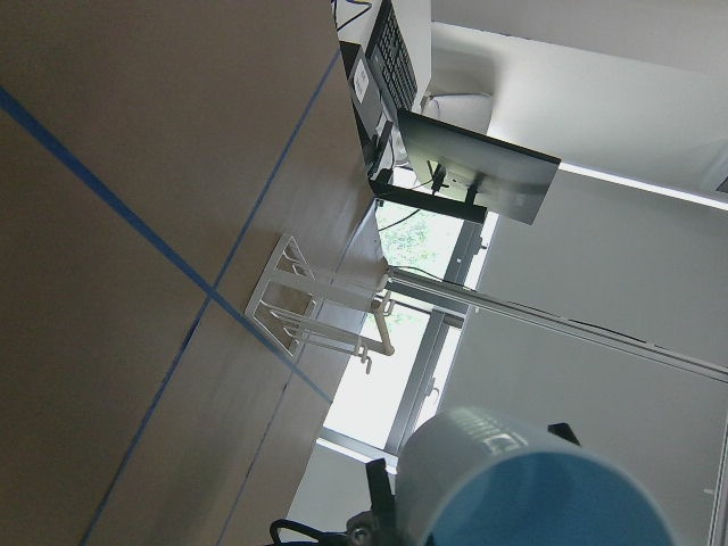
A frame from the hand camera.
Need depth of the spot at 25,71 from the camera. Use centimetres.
32.9 cm
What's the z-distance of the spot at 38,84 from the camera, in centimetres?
34.0 cm
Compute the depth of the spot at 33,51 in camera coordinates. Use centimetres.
33.0 cm
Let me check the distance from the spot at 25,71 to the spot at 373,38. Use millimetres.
916 mm
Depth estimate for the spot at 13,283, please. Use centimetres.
36.7 cm
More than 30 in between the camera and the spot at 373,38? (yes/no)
yes
